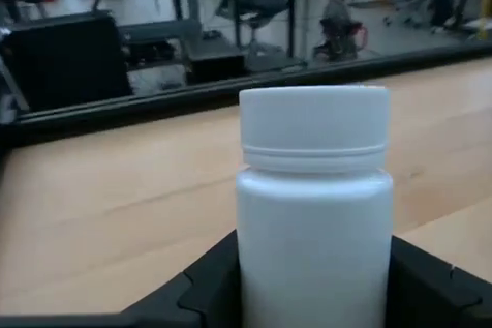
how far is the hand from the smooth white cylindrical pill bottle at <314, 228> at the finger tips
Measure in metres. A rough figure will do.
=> Approximately 0.04m.
